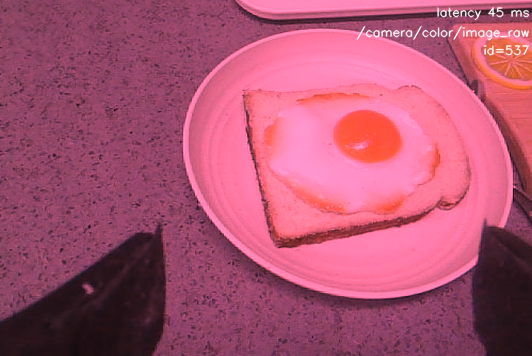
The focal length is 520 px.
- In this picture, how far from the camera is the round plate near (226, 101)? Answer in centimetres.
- Roughly 33.8 centimetres
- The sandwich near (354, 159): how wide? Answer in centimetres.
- Roughly 13.5 centimetres
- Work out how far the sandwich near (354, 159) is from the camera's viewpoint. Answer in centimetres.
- Roughly 30.6 centimetres
